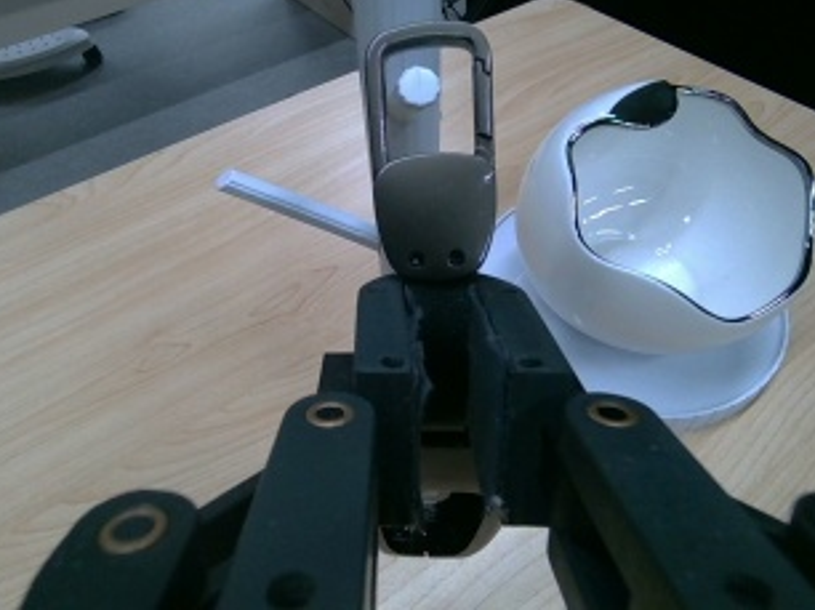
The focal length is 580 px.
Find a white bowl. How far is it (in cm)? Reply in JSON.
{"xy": [667, 211], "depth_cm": 32.0}
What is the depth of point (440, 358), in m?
0.113
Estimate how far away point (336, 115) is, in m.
0.466
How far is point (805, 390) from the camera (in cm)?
29.1
